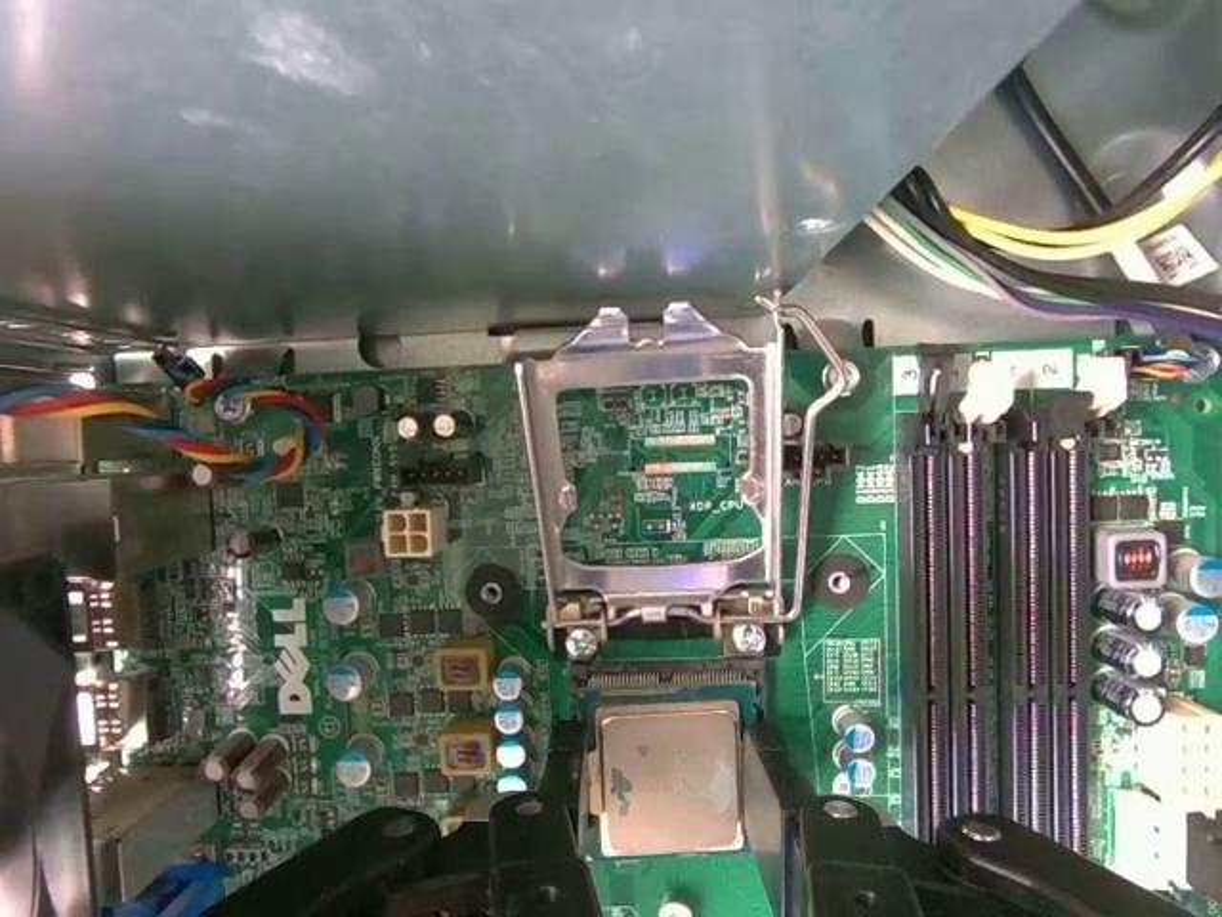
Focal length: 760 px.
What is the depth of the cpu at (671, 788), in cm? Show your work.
Real size ≈ 3.2 cm
Edge pixels: (671, 703), (671, 853)
Apparent size = 853 − 703 = 150 px
Depth = focal length × real size ÷ apparent size = 760 × 3.2 ÷ 150 = 16.2 cm
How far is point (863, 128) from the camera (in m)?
0.060
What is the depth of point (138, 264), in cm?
9.5
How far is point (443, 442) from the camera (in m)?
0.162
